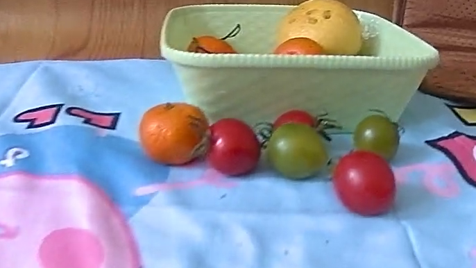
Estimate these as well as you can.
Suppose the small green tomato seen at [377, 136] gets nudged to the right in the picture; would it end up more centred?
no
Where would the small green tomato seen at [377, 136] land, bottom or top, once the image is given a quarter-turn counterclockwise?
top
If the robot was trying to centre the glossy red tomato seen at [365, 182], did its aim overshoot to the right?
no
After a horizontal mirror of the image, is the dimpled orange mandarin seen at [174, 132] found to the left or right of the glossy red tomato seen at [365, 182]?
right
